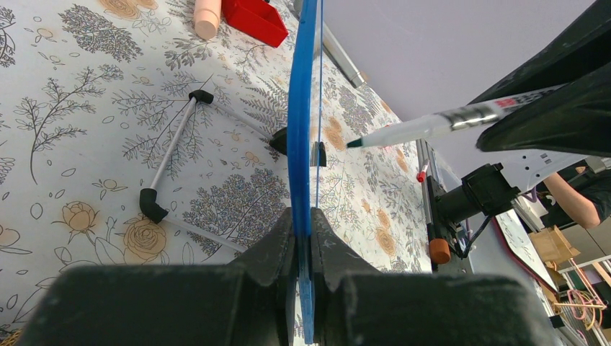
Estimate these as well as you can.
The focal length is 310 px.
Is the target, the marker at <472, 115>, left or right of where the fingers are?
Right
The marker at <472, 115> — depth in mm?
129 mm
